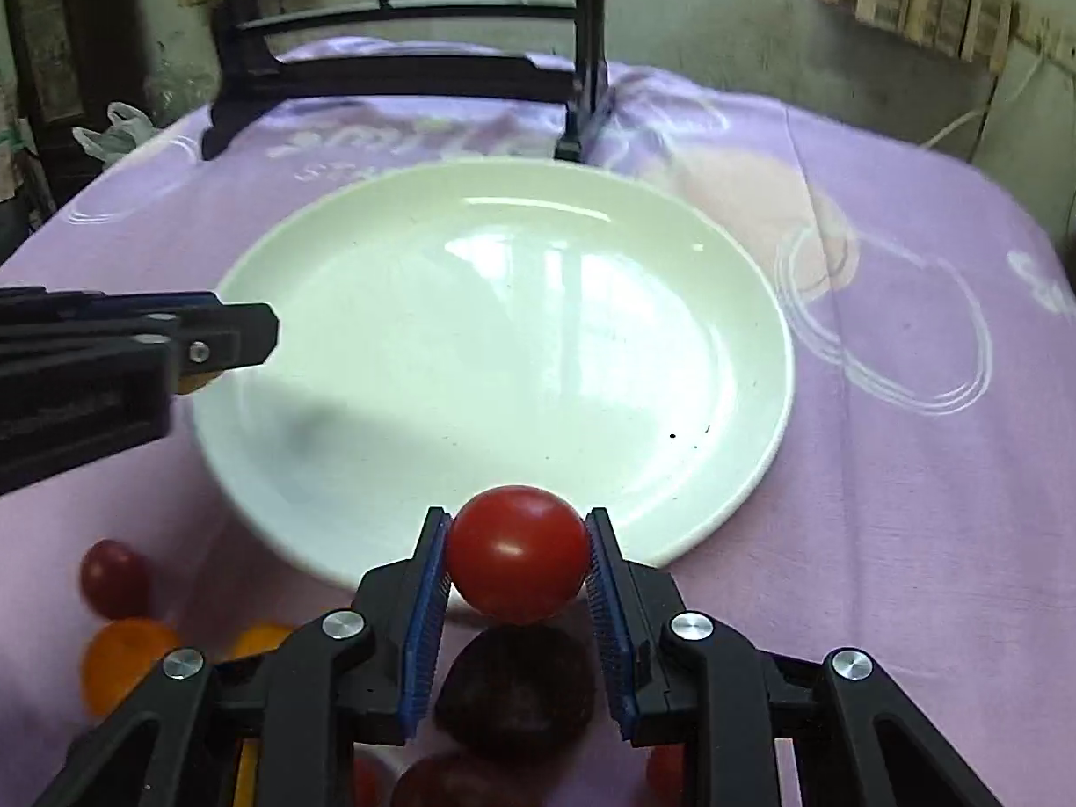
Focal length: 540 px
How wide should I open the fingers to get around the red cherry tomato?
Answer: My estimate is 29mm.
